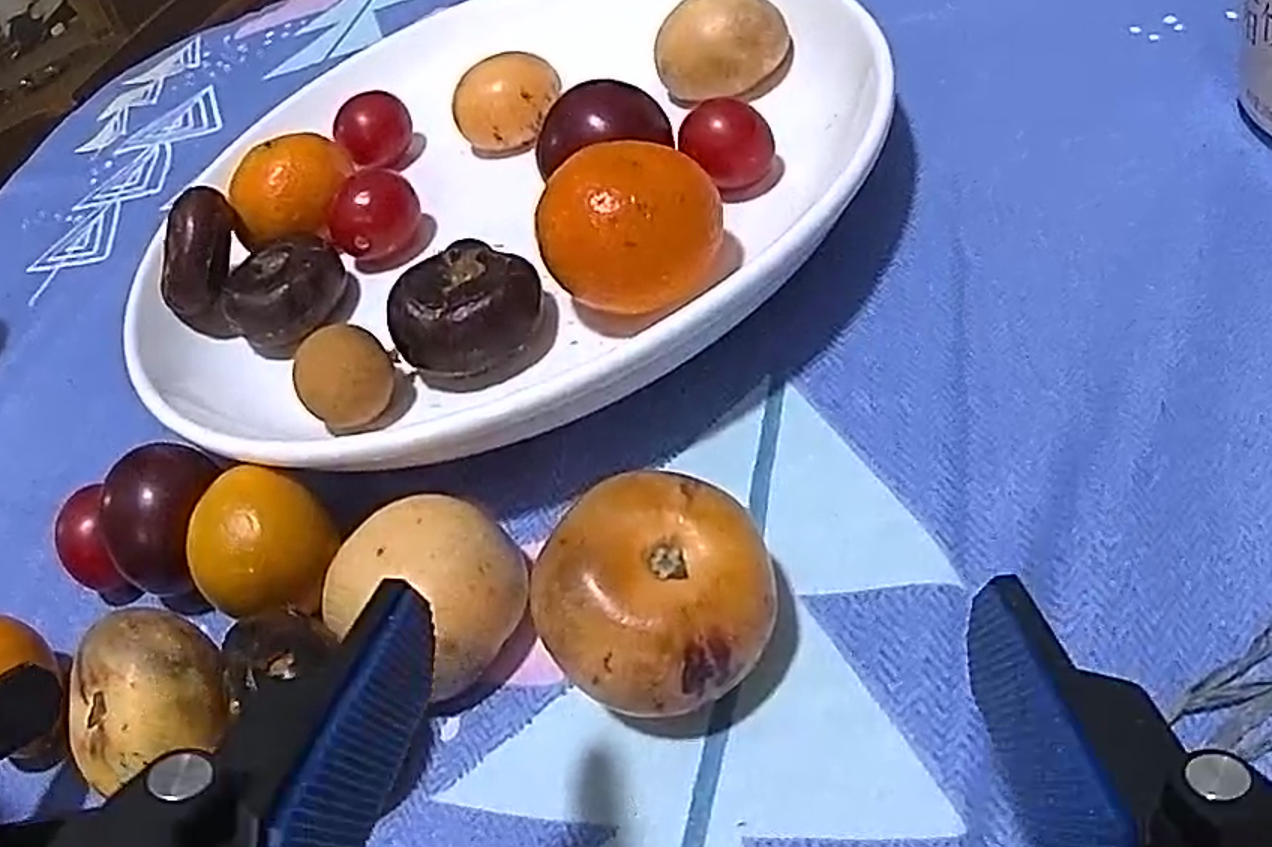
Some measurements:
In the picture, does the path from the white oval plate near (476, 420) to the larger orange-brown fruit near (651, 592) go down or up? down
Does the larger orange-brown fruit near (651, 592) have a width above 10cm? no
